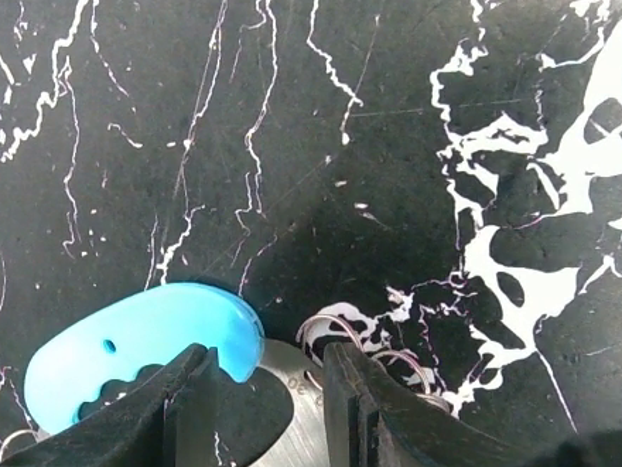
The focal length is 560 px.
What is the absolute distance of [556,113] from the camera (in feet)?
0.418

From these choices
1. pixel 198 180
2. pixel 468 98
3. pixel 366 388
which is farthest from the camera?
pixel 198 180

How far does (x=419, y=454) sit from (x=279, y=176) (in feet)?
0.318

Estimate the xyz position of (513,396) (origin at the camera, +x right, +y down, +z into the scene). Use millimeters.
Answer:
(54, 43, 147)

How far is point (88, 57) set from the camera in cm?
16.7

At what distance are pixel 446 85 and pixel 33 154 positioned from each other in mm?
135

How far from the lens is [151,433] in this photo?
0.084 meters

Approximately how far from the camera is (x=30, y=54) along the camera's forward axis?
174 mm

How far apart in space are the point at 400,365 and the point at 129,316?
9.0 centimetres

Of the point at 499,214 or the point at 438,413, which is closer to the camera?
the point at 438,413

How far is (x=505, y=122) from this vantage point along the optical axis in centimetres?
13.1

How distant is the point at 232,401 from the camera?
18.1cm

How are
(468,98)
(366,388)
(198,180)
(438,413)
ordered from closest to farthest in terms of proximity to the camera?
(438,413) → (366,388) → (468,98) → (198,180)

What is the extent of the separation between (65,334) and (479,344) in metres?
0.143

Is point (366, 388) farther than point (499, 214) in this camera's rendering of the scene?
No

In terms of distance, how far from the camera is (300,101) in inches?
5.80

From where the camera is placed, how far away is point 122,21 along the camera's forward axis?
16.0 cm

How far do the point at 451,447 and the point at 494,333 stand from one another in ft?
0.251

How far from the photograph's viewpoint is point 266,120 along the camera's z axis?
0.499 ft

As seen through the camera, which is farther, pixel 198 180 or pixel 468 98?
pixel 198 180

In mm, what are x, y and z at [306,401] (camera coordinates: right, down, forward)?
(-2, 52, 170)

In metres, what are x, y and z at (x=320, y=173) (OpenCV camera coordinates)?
(0.002, -0.016, 0.150)

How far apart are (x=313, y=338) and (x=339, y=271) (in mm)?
24
